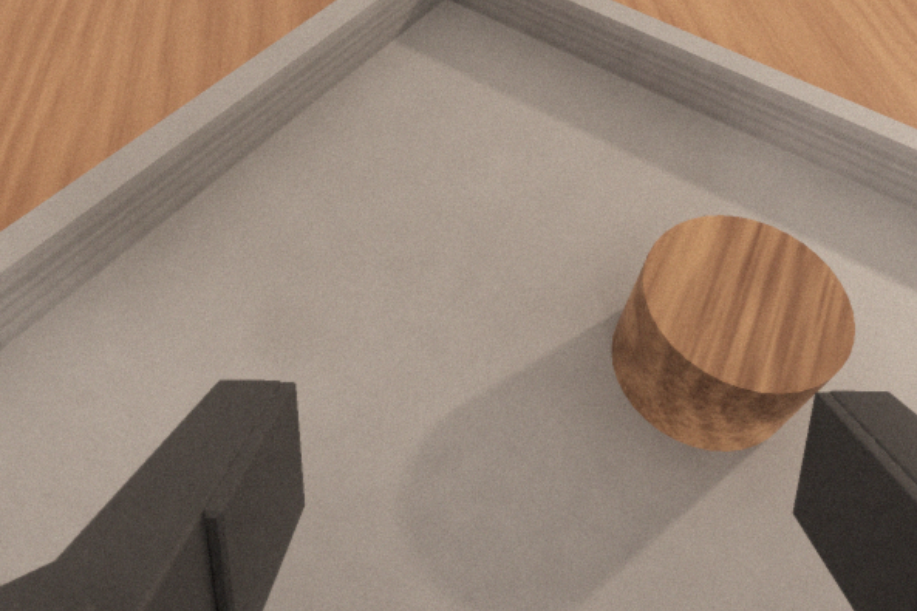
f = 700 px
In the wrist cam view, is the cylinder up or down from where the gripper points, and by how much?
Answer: Up: 0.9cm.
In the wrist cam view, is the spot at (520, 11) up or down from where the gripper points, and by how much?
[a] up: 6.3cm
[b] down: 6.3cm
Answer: a
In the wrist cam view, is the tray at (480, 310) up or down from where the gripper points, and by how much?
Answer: Up: 0.3cm.
